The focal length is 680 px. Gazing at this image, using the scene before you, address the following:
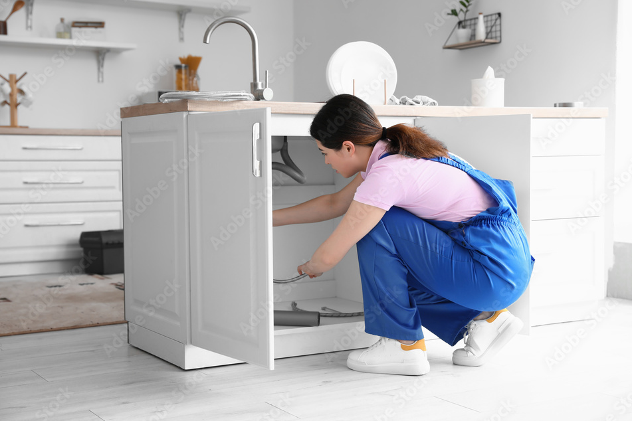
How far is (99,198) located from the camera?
4126mm

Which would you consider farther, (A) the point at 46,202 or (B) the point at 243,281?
(A) the point at 46,202

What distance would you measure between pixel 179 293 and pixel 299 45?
12.5 ft

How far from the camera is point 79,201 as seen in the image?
408 cm

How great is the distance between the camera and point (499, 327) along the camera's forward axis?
81.0 inches

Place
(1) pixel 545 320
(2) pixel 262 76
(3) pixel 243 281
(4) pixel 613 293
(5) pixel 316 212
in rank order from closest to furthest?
1. (3) pixel 243 281
2. (5) pixel 316 212
3. (1) pixel 545 320
4. (4) pixel 613 293
5. (2) pixel 262 76

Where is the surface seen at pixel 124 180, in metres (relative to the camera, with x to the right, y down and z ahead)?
(-0.65, -0.10, 2.31)

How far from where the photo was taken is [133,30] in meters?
4.86

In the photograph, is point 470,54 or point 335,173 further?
point 470,54

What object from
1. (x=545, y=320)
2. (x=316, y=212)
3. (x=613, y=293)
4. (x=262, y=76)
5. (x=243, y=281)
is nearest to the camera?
(x=243, y=281)

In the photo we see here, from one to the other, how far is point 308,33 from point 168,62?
1128 mm

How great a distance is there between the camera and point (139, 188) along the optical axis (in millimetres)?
2218

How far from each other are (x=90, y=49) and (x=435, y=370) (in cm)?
358

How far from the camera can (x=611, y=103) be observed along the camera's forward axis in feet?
10.4

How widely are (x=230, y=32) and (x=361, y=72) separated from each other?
2979 millimetres

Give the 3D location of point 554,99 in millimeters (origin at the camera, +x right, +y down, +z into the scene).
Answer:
(1202, -561, 3455)

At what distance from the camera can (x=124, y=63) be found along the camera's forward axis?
15.8 ft

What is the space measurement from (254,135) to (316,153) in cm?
103

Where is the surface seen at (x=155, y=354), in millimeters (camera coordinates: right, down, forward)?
(-518, 463, 2198)

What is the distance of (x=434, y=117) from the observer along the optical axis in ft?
7.92

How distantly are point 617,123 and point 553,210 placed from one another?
2.97 feet

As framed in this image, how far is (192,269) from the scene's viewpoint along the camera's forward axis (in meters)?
1.97

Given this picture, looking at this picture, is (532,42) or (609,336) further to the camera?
(532,42)
